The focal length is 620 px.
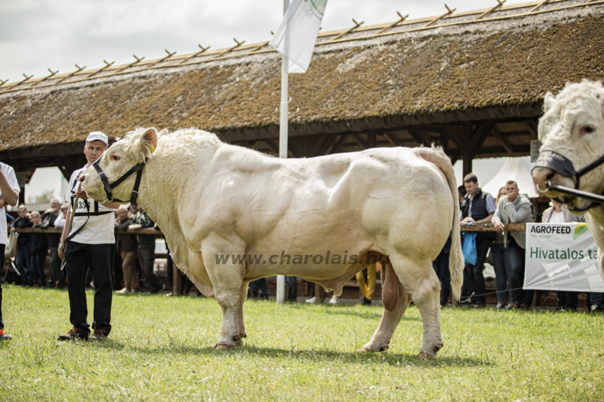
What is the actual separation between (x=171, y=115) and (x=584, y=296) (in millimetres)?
11636

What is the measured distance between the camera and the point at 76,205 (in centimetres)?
690

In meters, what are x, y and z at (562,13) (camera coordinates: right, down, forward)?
(6.21, -4.47, 14.74)

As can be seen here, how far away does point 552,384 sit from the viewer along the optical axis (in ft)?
14.0

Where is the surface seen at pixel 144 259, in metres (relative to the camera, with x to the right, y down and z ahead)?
(-3.69, 1.38, 14.52)

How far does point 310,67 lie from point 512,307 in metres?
9.38

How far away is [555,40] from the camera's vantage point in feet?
45.1

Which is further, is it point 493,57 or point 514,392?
point 493,57

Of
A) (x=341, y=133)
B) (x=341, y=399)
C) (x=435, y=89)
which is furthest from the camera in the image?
(x=341, y=133)

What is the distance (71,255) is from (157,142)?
1574 mm

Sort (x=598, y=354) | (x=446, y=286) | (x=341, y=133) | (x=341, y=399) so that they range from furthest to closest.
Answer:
(x=341, y=133) → (x=446, y=286) → (x=598, y=354) → (x=341, y=399)

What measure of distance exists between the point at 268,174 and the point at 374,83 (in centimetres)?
953

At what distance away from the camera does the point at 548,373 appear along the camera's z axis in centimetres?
467

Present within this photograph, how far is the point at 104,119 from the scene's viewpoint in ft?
61.9

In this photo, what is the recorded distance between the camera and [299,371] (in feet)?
15.4

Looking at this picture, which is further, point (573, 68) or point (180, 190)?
point (573, 68)

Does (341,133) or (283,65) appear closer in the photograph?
(283,65)

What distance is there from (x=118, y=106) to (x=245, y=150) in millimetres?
14190

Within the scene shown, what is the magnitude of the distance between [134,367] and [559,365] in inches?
136

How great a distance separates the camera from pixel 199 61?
2048 centimetres

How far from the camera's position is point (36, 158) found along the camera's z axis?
71.5 feet

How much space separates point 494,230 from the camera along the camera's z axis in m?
10.8

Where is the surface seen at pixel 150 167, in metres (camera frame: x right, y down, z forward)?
(-1.61, -0.36, 6.57)
